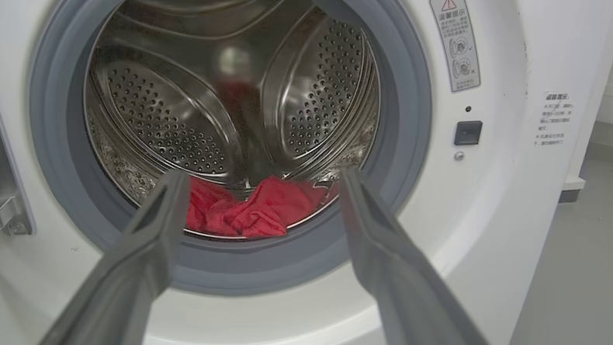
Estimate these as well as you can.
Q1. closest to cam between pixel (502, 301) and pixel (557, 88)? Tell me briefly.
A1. That would be pixel (557, 88).

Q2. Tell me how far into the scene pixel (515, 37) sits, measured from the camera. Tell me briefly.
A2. Maybe 307 mm.

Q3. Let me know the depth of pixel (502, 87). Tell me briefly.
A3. Close to 334 mm.

